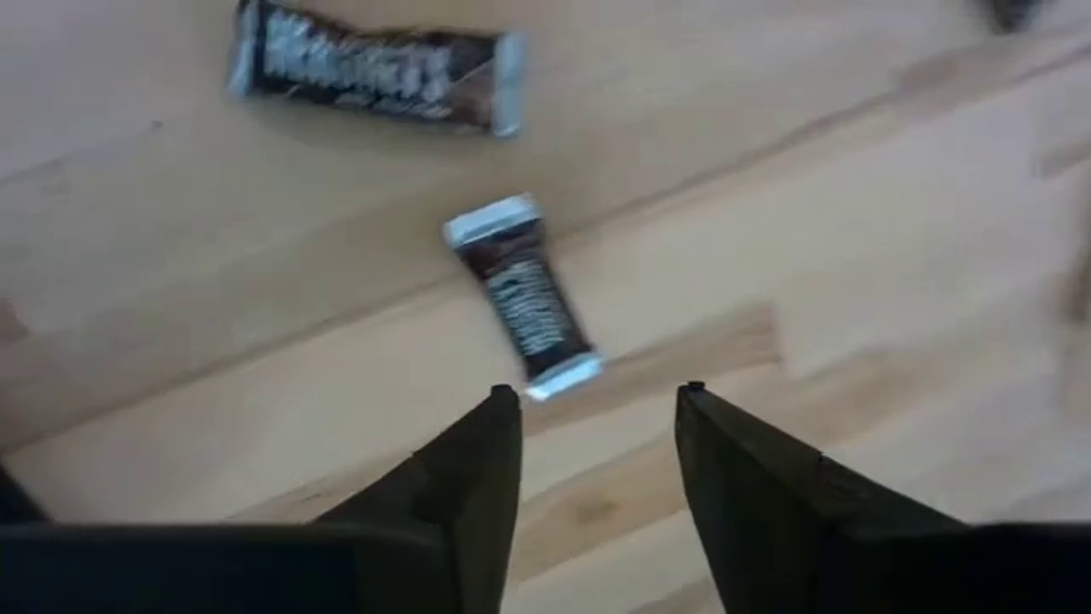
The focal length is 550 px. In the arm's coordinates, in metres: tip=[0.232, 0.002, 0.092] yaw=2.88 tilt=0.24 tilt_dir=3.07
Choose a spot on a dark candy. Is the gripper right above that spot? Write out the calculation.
Dark candy: at (519, 299)
Spot straight below the gripper: (519, 291)
Offset right in the picture ≈ 0.000 m
Offset up in the picture ≈ -0.003 m
Picture right, in the arm's axes = (cos(yaw), sin(yaw)) = (cos(2.88), sin(2.88)) = (-0.966, 0.259)
Picture up, in the arm's axes = (-sin(yaw), cos(yaw)) = (-0.259, -0.966)
Move = offset right * picture right + offset up * picture up = 0.000 * (-0.966, 0.259) + (-0.003) * (-0.259, -0.966) = (0.001, 0.003) m
Target = tip + move = (0.232, 0.002) + (0.001, 0.003) = (0.233, 0.005) m
Length of the move = sqrt(0.001^2 + 0.003^2) = 0.003 m
Lined up (within 0.02 m)? 0.003 < 0.02, so yes
